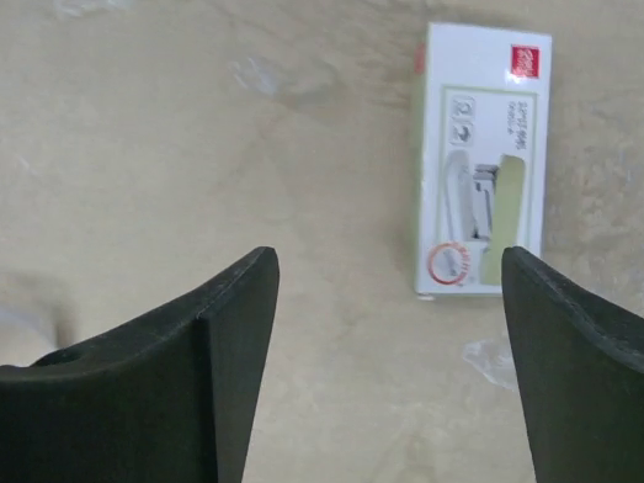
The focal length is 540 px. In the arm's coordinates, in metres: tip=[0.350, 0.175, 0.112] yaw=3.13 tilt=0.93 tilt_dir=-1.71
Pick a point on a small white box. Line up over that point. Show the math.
Small white box: pixel (483, 65)
Spot straight below the gripper: (355, 240)
Gap right in the image ~ 0.048 m
Gap up in the image ~ 0.072 m
Image right, in the arm's axes = (cos(yaw), sin(yaw)) = (cos(3.13), sin(3.13)) = (-1.000, 0.012)
Image up, in the arm's axes = (-sin(yaw), cos(yaw)) = (-0.012, -1.000)
Move = gap right * image right + gap up * image up = 0.048 * (-1.000, 0.012) + 0.072 * (-0.012, -1.000) = (-0.049, -0.071) m
Target = tip + move = (0.350, 0.175) + (-0.049, -0.071) = (0.301, 0.104) m
Length of the move = sqrt((-0.049)**2 + (-0.071)**2) = 0.086 m
Lined up to begin with (within 0.02 m)? 0.086 >= 0.02, so no
